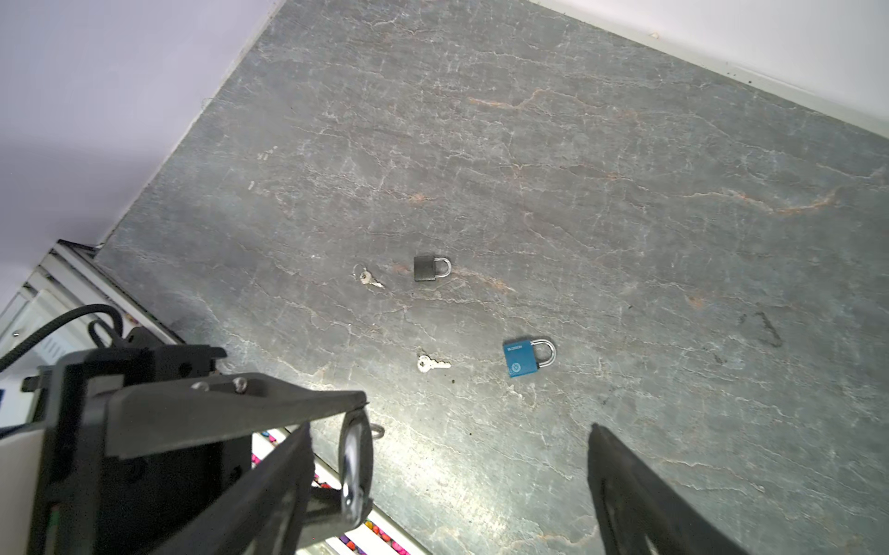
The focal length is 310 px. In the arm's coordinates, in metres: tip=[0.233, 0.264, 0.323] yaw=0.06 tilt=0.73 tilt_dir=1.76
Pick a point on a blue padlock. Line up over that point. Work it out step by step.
Blue padlock: pixel (523, 363)
Where the gripper would land: (475, 375)
Offset right in the image ≈ 0.059 m
Offset up in the image ≈ 0.014 m
Image right, in the arm's axes = (cos(yaw), sin(yaw)) = (cos(0.06), sin(0.06)) = (0.998, 0.060)
Image up, in the arm's axes = (-sin(yaw), cos(yaw)) = (-0.060, 0.998)
Move = offset right · image right + offset up · image up = 0.059 · (0.998, 0.060) + 0.014 · (-0.060, 0.998) = (0.058, 0.018) m
Goal = tip + move = (0.233, 0.264) + (0.058, 0.018) = (0.291, 0.282) m
Distance to move = √(0.058² + 0.018²) = 0.061 m
Lined up to begin with (within 0.02 m)? 0.061 ≥ 0.02, so no
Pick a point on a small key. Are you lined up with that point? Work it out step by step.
Small key: pixel (427, 363)
Where the gripper would land: (475, 375)
Offset right in the image ≈ -0.061 m
Offset up in the image ≈ 0.014 m
Image right, in the arm's axes = (cos(yaw), sin(yaw)) = (cos(0.06), sin(0.06)) = (0.998, 0.060)
Image up, in the arm's axes = (-sin(yaw), cos(yaw)) = (-0.060, 0.998)
Move = offset right · image right + offset up · image up = -0.061 · (0.998, 0.060) + 0.014 · (-0.060, 0.998) = (-0.062, 0.010) m
Goal = tip + move = (0.233, 0.264) + (-0.062, 0.010) = (0.171, 0.274) m
Distance to move = √((-0.062)² + 0.010²) = 0.063 m
Lined up (within 0.02 m)? 0.063 ≥ 0.02, so no
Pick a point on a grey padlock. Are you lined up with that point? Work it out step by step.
Grey padlock: pixel (424, 262)
Where the gripper would land: (475, 375)
Offset right in the image ≈ -0.064 m
Offset up in the image ≈ 0.137 m
Image right, in the arm's axes = (cos(yaw), sin(yaw)) = (cos(0.06), sin(0.06)) = (0.998, 0.060)
Image up, in the arm's axes = (-sin(yaw), cos(yaw)) = (-0.060, 0.998)
Move = offset right · image right + offset up · image up = -0.064 · (0.998, 0.060) + 0.137 · (-0.060, 0.998) = (-0.072, 0.133) m
Goal = tip + move = (0.233, 0.264) + (-0.072, 0.133) = (0.161, 0.397) m
Distance to move = √((-0.072)² + 0.133²) = 0.151 m
Lined up (within 0.02 m)? 0.151 ≥ 0.02, so no
